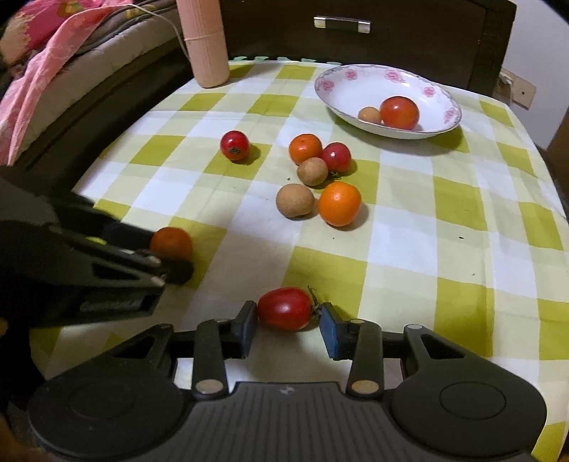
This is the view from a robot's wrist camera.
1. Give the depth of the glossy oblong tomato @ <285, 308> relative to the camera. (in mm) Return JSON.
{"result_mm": 133}
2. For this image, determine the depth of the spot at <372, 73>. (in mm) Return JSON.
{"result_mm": 304}
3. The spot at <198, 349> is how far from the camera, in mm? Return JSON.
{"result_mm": 75}
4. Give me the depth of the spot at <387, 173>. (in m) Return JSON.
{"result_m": 0.231}
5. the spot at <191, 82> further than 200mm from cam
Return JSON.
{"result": true}
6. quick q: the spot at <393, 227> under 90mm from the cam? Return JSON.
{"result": false}
